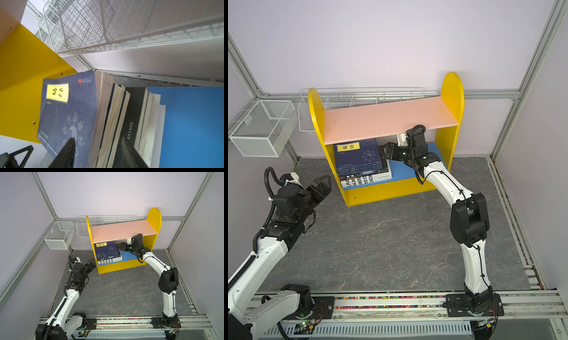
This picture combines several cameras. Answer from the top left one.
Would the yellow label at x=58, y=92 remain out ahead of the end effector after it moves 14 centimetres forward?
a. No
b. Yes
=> a
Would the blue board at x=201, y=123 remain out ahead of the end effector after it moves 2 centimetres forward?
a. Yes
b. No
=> a
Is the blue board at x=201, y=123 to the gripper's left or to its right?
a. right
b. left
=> a
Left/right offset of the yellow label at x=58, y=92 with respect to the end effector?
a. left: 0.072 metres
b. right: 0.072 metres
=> a
